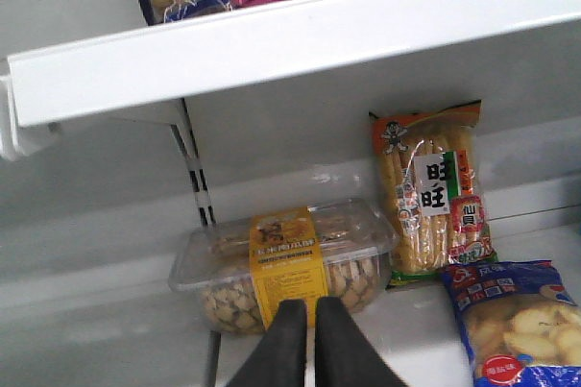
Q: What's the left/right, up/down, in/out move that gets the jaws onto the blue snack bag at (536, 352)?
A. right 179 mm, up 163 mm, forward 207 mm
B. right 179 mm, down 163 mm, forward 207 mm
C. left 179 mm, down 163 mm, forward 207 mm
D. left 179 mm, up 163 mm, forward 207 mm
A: B. right 179 mm, down 163 mm, forward 207 mm
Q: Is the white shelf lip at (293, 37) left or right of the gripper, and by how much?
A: left 5 mm
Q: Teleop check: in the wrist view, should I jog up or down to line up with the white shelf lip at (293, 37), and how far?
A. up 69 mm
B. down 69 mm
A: A. up 69 mm
